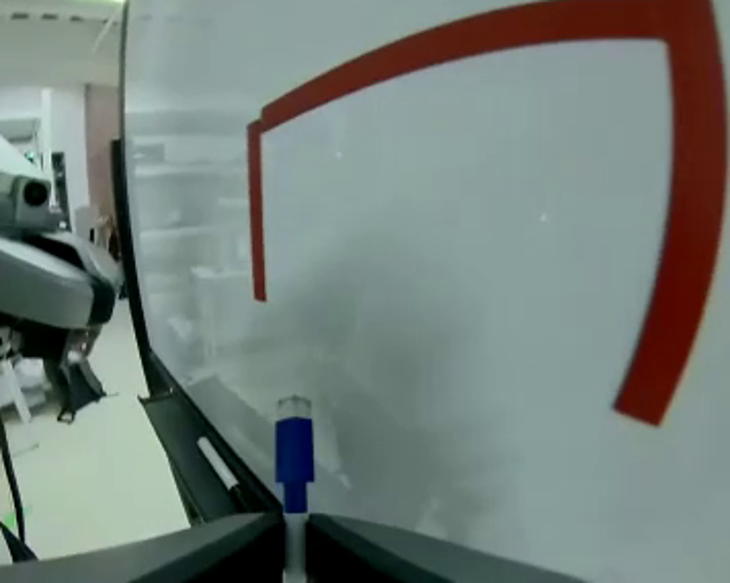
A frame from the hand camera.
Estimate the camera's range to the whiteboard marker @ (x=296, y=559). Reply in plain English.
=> The whiteboard marker @ (x=296, y=559) lies at roughly 8.3 cm from the camera.
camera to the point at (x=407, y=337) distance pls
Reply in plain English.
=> The estimated depth of the point at (x=407, y=337) from the camera is 8.9 cm.
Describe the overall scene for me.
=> A gripper at the bottom of the view is holding a blue-tipped tool in front of a glossy whiteboard. Red strips form an open shape on the board, and a dark tray runs along its lower edge. Part of another robot arm and a pale floor show on the left.
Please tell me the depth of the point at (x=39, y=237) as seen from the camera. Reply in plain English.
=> The point at (x=39, y=237) sits 13.4 cm from the camera.
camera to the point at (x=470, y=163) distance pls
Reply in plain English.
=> Looking through the camera, the point at (x=470, y=163) is about 7.2 cm away.
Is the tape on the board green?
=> No, it's red.
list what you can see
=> A whiteboard with red strips, a dark tray with a white pen-like item, gripper fingers holding a blue and white tool, and a grey robot arm on the left.
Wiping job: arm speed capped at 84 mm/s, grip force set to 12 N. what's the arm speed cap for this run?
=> 84 mm/s
